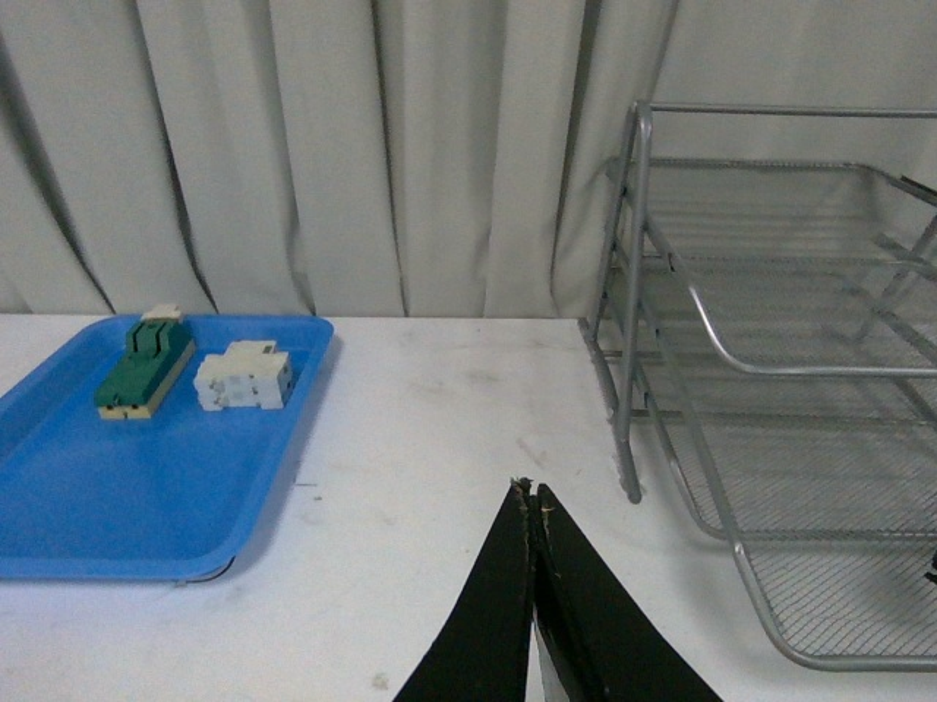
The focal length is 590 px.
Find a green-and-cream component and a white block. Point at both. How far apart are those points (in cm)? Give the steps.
Green-and-cream component: at (144, 370), depth: about 55.1 cm
White block: at (245, 375), depth: about 53.0 cm
Difference across the image: about 10.5 cm
Depth difference = 55.1 - 53.0 = 2.1 cm
Straight-line distance = sqrt(difference across the image^2 + depth difference^2) = sqrt(10.5^2 + 2.1^2) = 10.7 cm
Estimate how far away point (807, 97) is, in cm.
52.9
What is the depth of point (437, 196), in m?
0.590
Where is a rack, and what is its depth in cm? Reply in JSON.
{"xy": [762, 367], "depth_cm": 32.7}
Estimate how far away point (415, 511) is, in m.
0.444
